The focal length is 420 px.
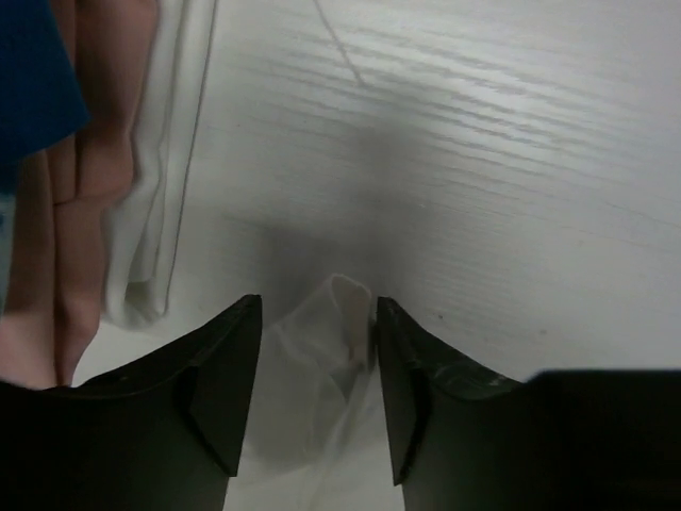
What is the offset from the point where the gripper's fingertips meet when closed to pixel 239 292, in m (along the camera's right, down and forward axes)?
(-0.031, -0.004, 0.013)

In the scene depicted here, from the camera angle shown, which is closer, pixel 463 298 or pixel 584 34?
pixel 584 34

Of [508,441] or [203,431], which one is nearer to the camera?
[508,441]

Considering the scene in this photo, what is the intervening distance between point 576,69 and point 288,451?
179 mm

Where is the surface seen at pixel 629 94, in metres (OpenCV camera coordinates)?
(0.090, -0.050, 0.125)

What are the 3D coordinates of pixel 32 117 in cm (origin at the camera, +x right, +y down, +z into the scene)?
(-6.1, -2.9, 8.4)

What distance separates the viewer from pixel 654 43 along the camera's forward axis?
0.394 feet

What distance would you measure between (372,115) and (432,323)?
0.253ft

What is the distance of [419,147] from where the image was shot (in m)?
0.137

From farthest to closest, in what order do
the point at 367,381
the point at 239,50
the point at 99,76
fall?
the point at 367,381 > the point at 239,50 > the point at 99,76

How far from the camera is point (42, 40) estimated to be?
84 mm

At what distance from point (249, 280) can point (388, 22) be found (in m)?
0.100

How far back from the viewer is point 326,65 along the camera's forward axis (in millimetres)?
134

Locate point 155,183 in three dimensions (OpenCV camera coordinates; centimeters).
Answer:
(-5.9, -2.6, 14.0)

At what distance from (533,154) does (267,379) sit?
13.0 cm

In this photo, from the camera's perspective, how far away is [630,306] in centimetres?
14.3

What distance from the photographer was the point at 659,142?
12.7 cm

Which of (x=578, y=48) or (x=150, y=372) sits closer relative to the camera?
(x=150, y=372)

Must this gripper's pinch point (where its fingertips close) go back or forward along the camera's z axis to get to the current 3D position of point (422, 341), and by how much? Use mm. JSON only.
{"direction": "back", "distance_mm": 50}

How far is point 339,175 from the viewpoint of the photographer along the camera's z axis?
0.144 m

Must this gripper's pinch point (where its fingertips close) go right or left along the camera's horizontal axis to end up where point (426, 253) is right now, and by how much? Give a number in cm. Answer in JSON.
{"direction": "right", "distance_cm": 3.8}

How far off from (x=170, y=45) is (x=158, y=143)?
29mm

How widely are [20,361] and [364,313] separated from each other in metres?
0.108

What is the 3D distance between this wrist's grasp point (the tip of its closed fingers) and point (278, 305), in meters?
0.020

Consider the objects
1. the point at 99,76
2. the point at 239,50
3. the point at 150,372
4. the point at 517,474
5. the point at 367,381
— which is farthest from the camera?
the point at 367,381

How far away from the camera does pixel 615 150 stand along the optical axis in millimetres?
130

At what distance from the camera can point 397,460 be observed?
97 mm
